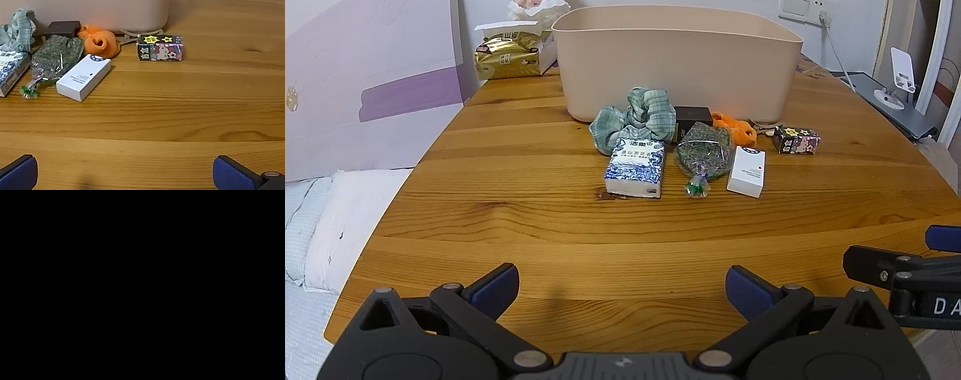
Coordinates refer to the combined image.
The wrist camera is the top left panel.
less depth (the blue-and-white tissue pack located at (x=1, y=72) vs the green checked scrunchie located at (x=15, y=33))	blue-and-white tissue pack
required jaw opening for the small cartoon box located at (x=160, y=48) (m)	0.032
est. length of the small cartoon box located at (x=160, y=48) (m)	0.054
the dark brown box located at (x=62, y=29) observed depth (m)	0.330
